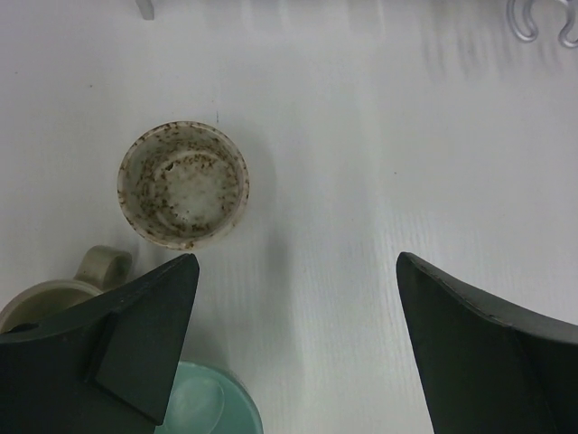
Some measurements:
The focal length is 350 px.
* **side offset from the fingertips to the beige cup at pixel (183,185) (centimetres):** left: 7.3
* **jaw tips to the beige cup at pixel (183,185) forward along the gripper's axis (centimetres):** 8.0
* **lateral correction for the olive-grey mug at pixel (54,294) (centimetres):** left: 12.5
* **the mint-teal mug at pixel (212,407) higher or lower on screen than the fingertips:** lower
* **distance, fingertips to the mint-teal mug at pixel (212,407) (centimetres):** 13.2
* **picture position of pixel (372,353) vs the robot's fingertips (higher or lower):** lower
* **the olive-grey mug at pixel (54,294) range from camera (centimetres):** 18.1
